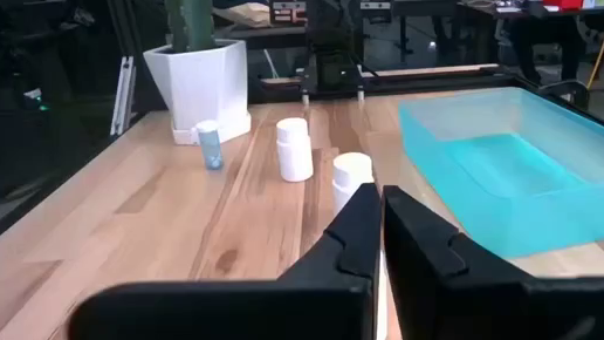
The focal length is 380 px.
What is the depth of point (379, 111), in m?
0.687
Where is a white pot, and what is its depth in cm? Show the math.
Pixel: (199, 77)
Endpoints: (163, 97), (245, 87)
Span in the image = √((245 - 163)² + (97 - 87)²) = 83 px
Physical span ≈ 12.3 cm
Depth = focal length × physical span / span in the image = 380 × 12.3 / 83 = 56.3 cm
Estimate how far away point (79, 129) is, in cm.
72.7
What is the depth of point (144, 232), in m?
0.391
